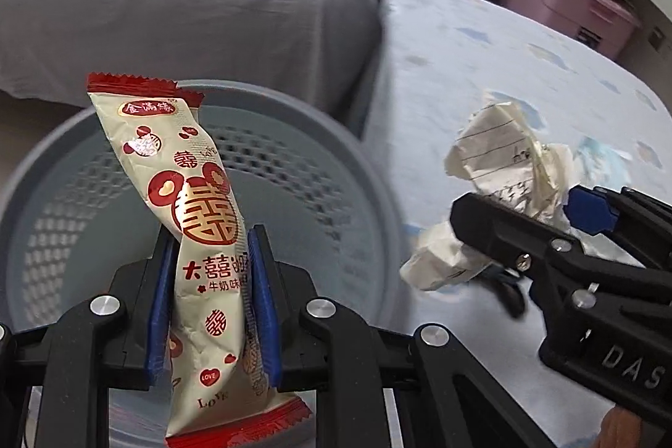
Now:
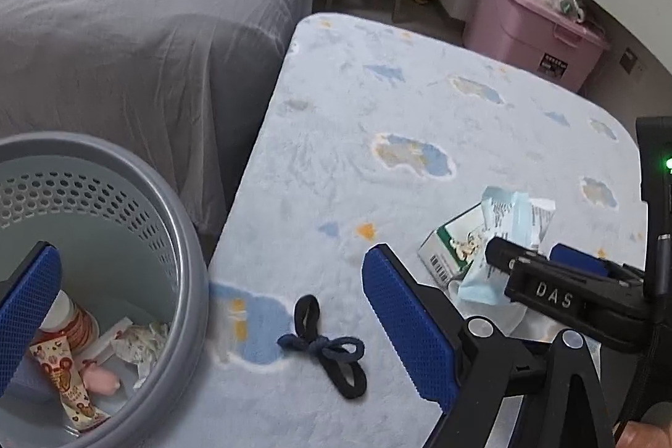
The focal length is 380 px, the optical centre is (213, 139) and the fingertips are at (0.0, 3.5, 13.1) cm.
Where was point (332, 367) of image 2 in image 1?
[503, 291]
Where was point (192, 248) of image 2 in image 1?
[388, 188]
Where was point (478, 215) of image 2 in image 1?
[580, 162]
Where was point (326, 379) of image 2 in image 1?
[498, 302]
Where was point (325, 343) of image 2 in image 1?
[498, 271]
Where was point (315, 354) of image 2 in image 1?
[490, 281]
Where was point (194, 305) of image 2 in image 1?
[399, 244]
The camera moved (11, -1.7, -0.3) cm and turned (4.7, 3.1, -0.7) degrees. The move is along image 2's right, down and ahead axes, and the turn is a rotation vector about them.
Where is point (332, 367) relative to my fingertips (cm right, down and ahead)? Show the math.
Same point in image 1: (503, 291)
Lens distortion: too large to triangulate
Depth ≈ 18.3 cm
Right of the camera ≈ 6.9 cm
Down from the camera ≈ 13.2 cm
From the fingertips = (right, down, depth) − fingertips = (6.9, 13.2, 18.3) − (0.0, 3.5, 13.1) = (6.9, 9.7, 5.2) cm
Would the fingertips close on that exact spot? no
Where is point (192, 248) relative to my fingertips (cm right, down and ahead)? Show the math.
Same point in image 1: (388, 188)
Lens distortion: too large to triangulate
Depth ≈ 22.4 cm
Right of the camera ≈ -1.2 cm
Down from the camera ≈ 6.6 cm
From the fingertips = (right, down, depth) − fingertips = (-1.2, 6.6, 22.4) − (0.0, 3.5, 13.1) = (-1.2, 3.1, 9.3) cm
Would the fingertips close on that exact spot? no
